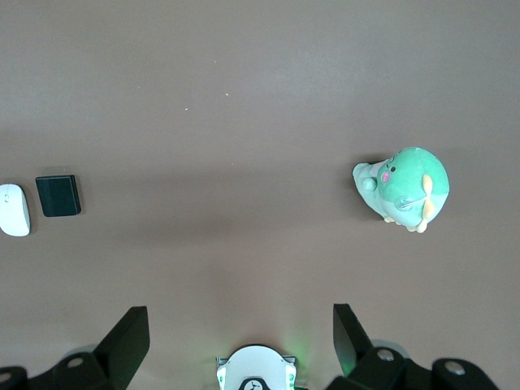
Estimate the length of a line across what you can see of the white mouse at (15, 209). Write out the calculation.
True size ≈ 11.0 cm
Edges: (15, 184), (15, 236)
Size in the image = 236 − 184 = 52 px
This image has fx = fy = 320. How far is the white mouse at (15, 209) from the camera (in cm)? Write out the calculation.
Depth = focal length × true size ÷ size in the image = 320 × 11.0 ÷ 52 = 67.7 cm
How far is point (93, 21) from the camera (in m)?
0.569
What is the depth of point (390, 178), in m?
0.483
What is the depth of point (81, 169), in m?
0.637
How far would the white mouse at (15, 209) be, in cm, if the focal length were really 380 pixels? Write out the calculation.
Depth = focal length × true size ÷ size in the image = 380 × 11.0 ÷ 52 = 80.4 cm
